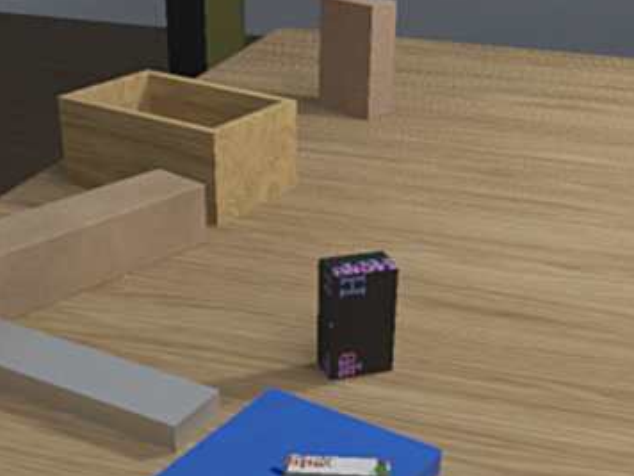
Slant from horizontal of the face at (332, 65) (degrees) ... 90
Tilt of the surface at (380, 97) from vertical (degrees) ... 0
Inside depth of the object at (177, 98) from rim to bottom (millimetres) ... 58
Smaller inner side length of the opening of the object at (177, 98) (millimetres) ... 81
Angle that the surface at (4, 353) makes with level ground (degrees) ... 0
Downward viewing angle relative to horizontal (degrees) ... 23
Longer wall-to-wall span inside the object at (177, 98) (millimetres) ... 127
